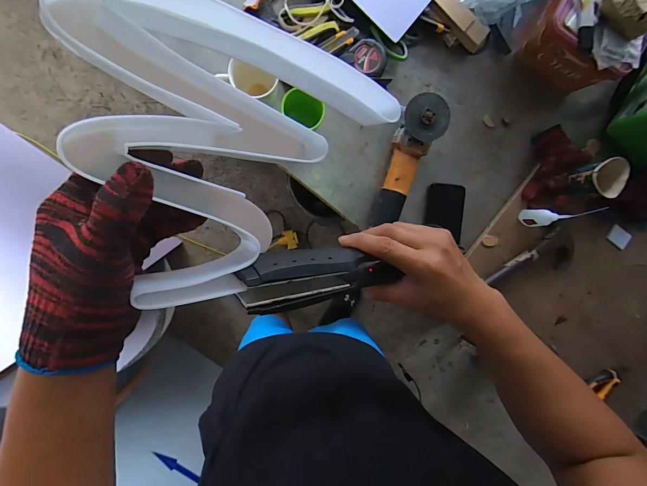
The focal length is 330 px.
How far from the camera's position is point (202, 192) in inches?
10.86

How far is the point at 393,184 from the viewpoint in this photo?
0.653 m

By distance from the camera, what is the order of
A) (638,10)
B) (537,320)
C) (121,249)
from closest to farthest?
(121,249) < (638,10) < (537,320)

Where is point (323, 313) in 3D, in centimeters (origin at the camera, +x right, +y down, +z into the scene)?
(0.0, 31.1, 146.2)

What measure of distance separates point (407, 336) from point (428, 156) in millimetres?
1031

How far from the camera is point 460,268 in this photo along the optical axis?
337mm

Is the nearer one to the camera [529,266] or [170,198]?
[170,198]

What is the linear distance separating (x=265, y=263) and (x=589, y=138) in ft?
2.803

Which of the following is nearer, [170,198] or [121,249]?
[121,249]

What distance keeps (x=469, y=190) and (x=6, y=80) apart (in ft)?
5.492

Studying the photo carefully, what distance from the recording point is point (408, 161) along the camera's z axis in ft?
2.162

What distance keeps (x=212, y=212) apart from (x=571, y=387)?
40.1 cm

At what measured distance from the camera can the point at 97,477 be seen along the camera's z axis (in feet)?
0.853

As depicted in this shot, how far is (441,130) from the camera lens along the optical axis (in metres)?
0.623

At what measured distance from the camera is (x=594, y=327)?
78.6cm

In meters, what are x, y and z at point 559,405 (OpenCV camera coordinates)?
(0.247, 0.170, 0.346)

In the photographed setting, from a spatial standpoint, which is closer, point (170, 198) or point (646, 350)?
point (170, 198)

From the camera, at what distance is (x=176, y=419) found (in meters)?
0.959

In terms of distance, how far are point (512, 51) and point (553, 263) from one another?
1.545ft

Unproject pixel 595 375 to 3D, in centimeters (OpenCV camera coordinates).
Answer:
(65.1, 31.6, 79.2)

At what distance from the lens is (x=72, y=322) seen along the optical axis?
204mm

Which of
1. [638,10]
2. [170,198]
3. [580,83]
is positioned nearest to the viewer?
[170,198]

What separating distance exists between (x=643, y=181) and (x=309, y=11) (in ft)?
2.676
